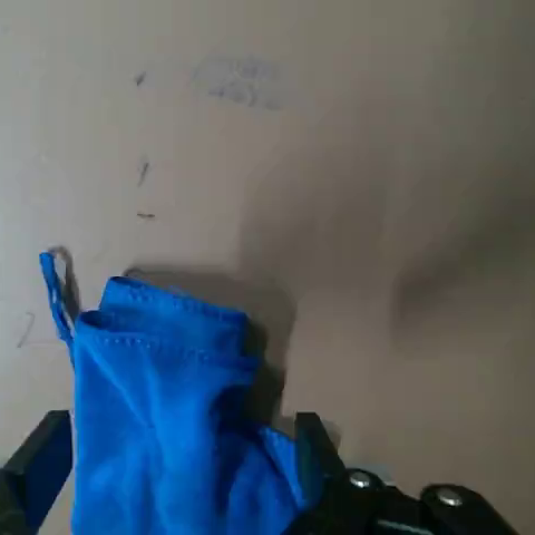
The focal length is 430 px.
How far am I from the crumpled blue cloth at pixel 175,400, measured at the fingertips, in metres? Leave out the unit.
0.023

